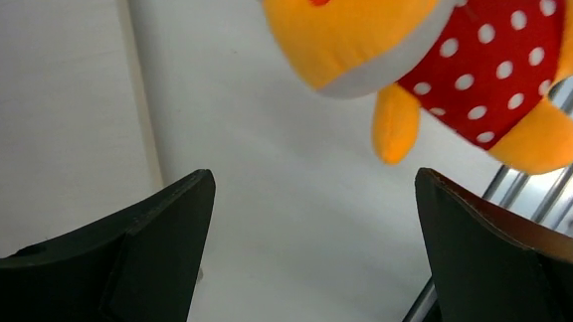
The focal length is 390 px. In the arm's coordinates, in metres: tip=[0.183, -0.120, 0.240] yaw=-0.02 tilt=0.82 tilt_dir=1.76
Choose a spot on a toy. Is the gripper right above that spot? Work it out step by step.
Toy: at (399, 24)
Going straight down, the gripper lands at: (368, 132)
Gap right in the picture ≈ 0.032 m
Gap up in the picture ≈ 0.060 m
Picture right, in the arm's axes = (cos(yaw), sin(yaw)) = (cos(-0.02), sin(-0.02)) = (1.000, -0.020)
Picture up, in the arm's axes = (-sin(yaw), cos(yaw)) = (0.020, 1.000)
Move = gap right × picture right + gap up × picture up = 0.032 × (1.000, -0.020) + 0.060 × (0.020, 1.000) = (0.033, 0.059) m
Target = tip + move = (0.183, -0.120) + (0.033, 0.059) = (0.216, -0.061) m
Distance to move = √(0.033² + 0.059²) = 0.068 m
Lined up (within 0.02 m)? 0.068 ≥ 0.02, so no
